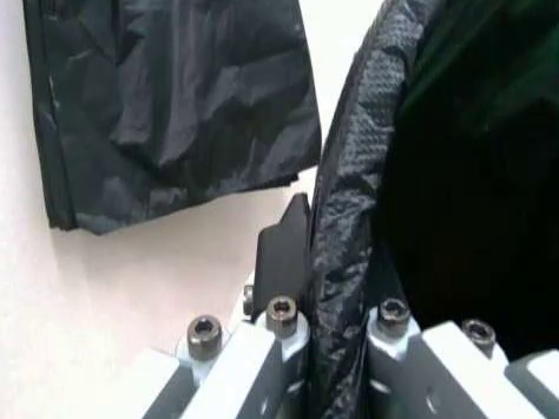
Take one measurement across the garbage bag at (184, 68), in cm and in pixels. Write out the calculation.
Real span: about 28.6 cm
Opposite edges: (32, 85), (308, 55)
Apparent span = sqrt((308 - 32)^2 + (85 - 55)^2) = 278 px
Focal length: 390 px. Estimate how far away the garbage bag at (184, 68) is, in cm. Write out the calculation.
Distance = focal length * real span / apparent span = 390 * 28.6 / 278 = 40.1 cm
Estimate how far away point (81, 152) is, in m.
0.41
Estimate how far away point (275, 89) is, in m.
0.44
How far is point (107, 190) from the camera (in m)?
0.42
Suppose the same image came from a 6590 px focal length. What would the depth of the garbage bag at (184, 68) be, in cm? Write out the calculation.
Distance = focal length * real span / apparent span = 6590 * 28.6 / 278 = 678.0 cm
